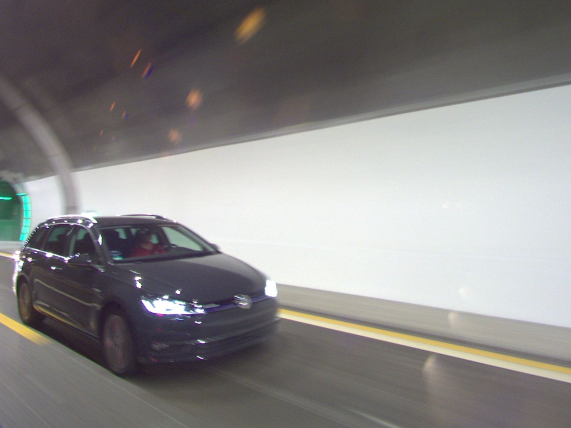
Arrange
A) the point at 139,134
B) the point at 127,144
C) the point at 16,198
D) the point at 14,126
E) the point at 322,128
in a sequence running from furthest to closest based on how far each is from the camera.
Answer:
the point at 16,198, the point at 14,126, the point at 127,144, the point at 139,134, the point at 322,128

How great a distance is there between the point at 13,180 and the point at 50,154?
5733mm

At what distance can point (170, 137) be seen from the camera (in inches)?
400

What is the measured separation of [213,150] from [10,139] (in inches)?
474

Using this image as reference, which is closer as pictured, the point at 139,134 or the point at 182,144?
the point at 182,144

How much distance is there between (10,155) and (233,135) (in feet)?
46.4

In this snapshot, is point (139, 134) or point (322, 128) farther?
point (139, 134)

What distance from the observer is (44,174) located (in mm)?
16061

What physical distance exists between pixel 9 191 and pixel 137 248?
2049cm

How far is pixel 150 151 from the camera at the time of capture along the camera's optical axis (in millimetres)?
10860

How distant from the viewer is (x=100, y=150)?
12480mm

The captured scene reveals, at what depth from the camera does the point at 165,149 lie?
1045cm

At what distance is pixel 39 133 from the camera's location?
46.8 ft

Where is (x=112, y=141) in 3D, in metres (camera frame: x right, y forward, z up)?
(-5.33, 11.80, 2.17)

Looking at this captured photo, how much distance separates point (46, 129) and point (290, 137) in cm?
1091

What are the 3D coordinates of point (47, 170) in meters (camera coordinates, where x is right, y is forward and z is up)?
(-9.88, 15.83, 1.74)

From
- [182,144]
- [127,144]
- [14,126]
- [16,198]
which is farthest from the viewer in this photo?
[16,198]

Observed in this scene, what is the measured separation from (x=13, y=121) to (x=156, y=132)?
8.51 m

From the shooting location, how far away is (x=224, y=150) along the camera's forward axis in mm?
9096

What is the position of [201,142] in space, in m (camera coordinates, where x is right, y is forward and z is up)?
(-2.05, 9.48, 1.71)

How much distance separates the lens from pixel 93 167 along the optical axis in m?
13.3

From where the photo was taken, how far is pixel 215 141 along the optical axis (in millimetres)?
9119
